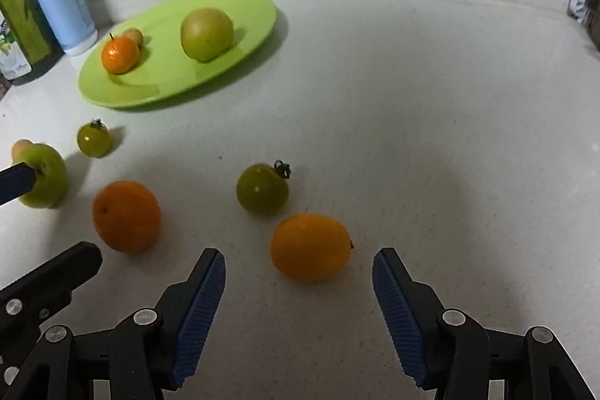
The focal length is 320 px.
Left/right direction to push the green fruit located at (260, 188) to the smooth orange located at (126, 209): left.
Moving the green apple located at (47, 193) over to the green fruit located at (260, 188) requires a horizontal shift in the frame to the right.
Carrying the green apple located at (47, 193) to the green plate located at (164, 72) means a horizontal move to the right in the frame.
Camera depth of the green plate located at (164, 72) relative to the green fruit located at (260, 188): farther.
In terms of distance from the viewer, the green plate located at (164, 72) is, compared with the green apple located at (47, 193), farther.
toward the smooth orange located at (126, 209), the camera-relative depth direction for the green plate located at (164, 72): closer
For the green plate located at (164, 72) versus the green apple located at (47, 193) in the camera frame, the vertical direction is up.
